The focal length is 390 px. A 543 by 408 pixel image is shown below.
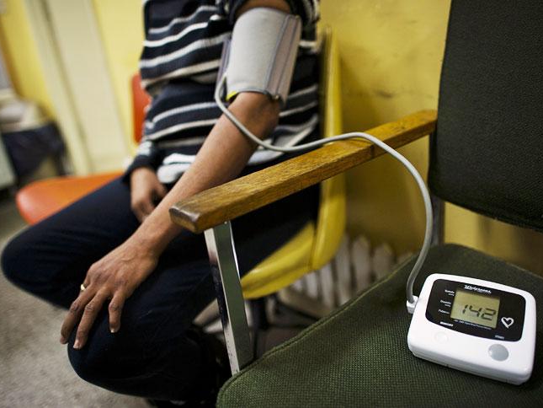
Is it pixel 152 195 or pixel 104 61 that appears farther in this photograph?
pixel 104 61

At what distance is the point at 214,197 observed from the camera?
0.46 metres

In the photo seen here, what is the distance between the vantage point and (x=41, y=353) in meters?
1.27

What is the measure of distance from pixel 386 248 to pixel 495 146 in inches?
18.5

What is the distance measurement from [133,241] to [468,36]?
0.63 m

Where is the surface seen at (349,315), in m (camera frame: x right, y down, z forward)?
(0.11, 0.16, 0.56)

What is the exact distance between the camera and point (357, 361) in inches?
19.0

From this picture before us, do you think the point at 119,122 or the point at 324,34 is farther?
the point at 119,122

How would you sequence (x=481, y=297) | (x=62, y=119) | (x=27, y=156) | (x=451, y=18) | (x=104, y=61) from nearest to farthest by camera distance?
1. (x=481, y=297)
2. (x=451, y=18)
3. (x=104, y=61)
4. (x=62, y=119)
5. (x=27, y=156)

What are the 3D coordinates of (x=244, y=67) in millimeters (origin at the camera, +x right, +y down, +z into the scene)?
(-44, -223, 638)

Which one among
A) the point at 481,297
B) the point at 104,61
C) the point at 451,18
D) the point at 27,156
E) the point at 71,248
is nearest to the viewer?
the point at 481,297

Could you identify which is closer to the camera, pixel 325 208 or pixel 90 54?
pixel 325 208

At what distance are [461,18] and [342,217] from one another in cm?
44

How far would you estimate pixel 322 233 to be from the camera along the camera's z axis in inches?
32.0

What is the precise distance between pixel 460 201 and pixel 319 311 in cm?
78

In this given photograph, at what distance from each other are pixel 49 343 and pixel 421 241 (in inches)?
48.5

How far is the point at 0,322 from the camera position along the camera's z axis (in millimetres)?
1453

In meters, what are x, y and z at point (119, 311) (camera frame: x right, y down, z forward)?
(-0.22, 0.16, 0.58)

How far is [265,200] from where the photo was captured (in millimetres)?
477

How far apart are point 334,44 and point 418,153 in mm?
322

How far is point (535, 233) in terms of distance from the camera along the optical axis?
2.64 feet

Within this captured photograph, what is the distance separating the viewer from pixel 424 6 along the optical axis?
806 mm

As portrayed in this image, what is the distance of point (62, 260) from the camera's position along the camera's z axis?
31.5 inches
